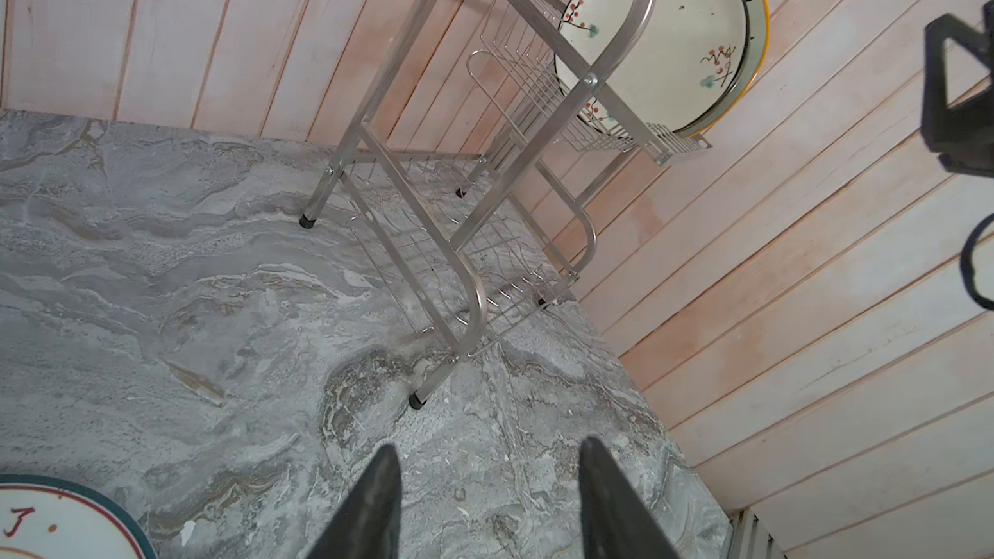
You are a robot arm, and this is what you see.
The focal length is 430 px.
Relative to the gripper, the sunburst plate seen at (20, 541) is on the left.
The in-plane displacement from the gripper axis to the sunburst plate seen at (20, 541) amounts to 24.8 cm left and 15.8 cm down.
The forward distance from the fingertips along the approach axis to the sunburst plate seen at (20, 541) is 7.4 cm.
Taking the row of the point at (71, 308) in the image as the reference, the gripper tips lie below it.
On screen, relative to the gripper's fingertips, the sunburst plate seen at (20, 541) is lower.
